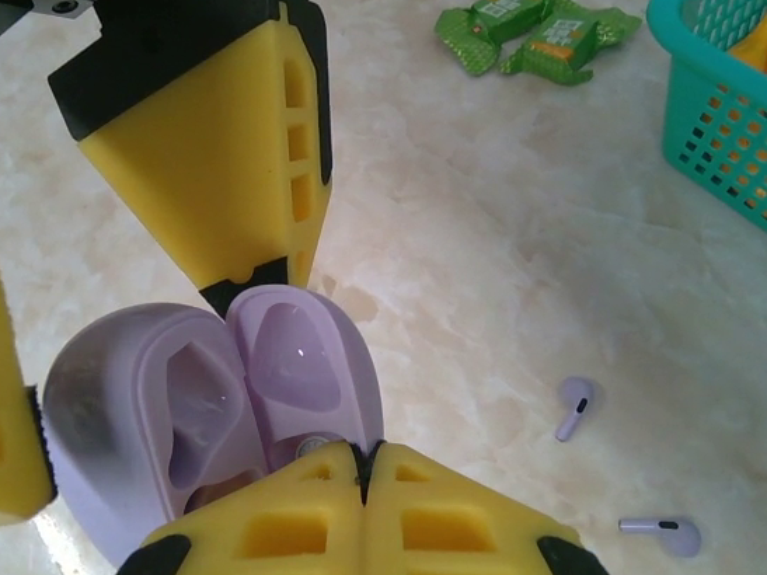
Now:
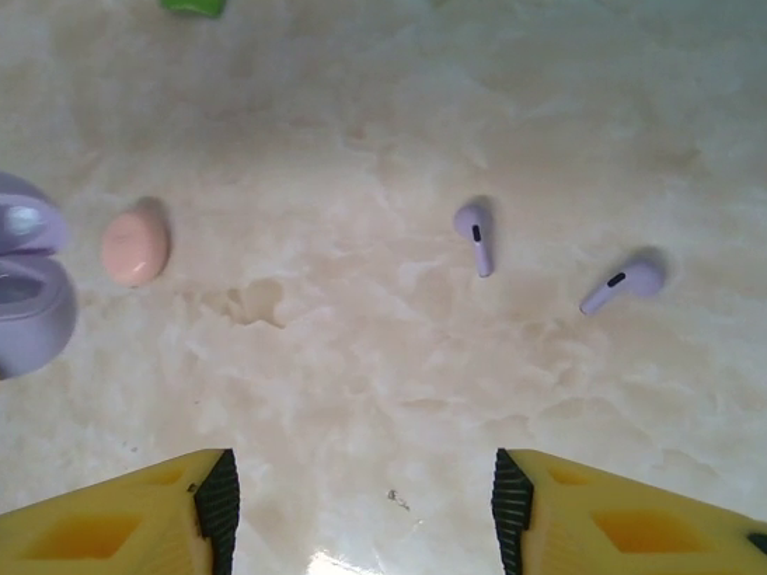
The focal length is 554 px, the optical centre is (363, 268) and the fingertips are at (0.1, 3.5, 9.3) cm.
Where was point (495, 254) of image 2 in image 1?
[576, 430]
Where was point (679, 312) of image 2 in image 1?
out of view
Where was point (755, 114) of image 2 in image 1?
out of view
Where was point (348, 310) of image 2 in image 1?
[423, 375]
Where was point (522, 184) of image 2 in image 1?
[630, 397]
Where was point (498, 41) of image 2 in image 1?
[677, 284]
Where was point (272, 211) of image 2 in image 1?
[414, 249]
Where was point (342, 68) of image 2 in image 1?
[547, 200]
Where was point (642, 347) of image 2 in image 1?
out of view
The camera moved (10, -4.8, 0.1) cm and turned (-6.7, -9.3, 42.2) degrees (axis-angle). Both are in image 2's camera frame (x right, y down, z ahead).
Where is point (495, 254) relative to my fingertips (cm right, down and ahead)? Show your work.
Same point in image 1: (576, 430)
Lens distortion: small
Corrected for the turn = (576, 430) rotated by (6.7, 9.3, -42.2) degrees = (714, 147)
Disparity in x = 714 - 495 = 219 px
Pixels from centre = 714 - 363 = 351 px
Depth = (focal length * move right - pixels from centre * move ahead) / disparity = (554 * 10 - 351 * 0.1) / 219 = (5540 - 35.1) / 219 = 5504.9 / 219 = 25.1 cm
Right of the camera = (x - centre x) * depth / focal length = (495 - 363) * 25.1 / 554 = 6.0 cm
Down from the camera = (y - centre y) * depth / focal length = (254 - 268) * 25.1 / 554 = -0.6 cm
Offset = (right, down, depth) - fingertips = (6.0, -0.6, 25.1) - (0.1, 3.5, 9.3) = (5.9, -4.1, 15.8) cm
Would closing now pinch that exact spot? no
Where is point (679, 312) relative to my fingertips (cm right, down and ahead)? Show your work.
Same point in image 1: out of view, so can't triangulate
Depth ≈ 21.4 cm
Right of the camera = (x - centre x) * depth / focal length = (679 - 363) * 21.4 / 554 = 12.2 cm
Down from the camera = (y - centre y) * depth / focal length = (312 - 268) * 21.4 / 554 = 1.7 cm
Offset = (right, down, depth) - fingertips = (12.2, 1.7, 21.4) - (0.1, 3.5, 9.3) = (12.1, -1.8, 12.1) cm
Would closing now pinch that exact spot? no
